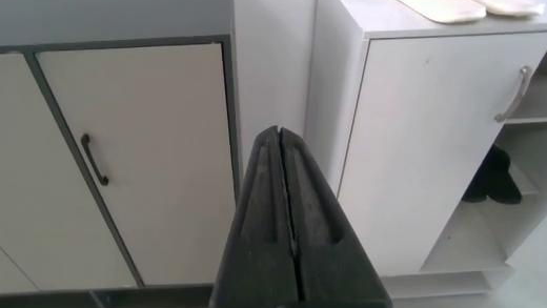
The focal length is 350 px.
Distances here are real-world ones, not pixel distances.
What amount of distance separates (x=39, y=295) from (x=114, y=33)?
841 mm

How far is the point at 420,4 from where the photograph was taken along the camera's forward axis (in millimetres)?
476

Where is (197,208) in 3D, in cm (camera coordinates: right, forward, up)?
(-14.0, 61.9, -10.0)

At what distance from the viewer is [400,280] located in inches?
37.77

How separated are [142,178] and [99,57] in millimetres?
214

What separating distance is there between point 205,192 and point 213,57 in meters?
0.255

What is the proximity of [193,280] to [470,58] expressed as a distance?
2.294ft

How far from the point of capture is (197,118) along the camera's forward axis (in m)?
0.489

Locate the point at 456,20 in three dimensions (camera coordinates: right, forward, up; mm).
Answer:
(228, 443, 167)

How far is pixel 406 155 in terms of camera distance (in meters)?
0.576

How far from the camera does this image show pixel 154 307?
2.931ft

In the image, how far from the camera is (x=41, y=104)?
0.446 meters

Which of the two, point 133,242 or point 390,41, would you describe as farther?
point 133,242

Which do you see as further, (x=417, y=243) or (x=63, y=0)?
(x=417, y=243)

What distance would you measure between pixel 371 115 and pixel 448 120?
0.124 m

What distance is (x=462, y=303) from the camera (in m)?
0.950

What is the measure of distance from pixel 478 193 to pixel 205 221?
1.891ft

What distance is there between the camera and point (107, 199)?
1.909ft

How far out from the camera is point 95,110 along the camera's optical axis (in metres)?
0.463

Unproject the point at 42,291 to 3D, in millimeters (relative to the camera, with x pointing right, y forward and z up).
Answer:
(-547, 773, -327)

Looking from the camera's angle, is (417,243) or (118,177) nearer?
(118,177)
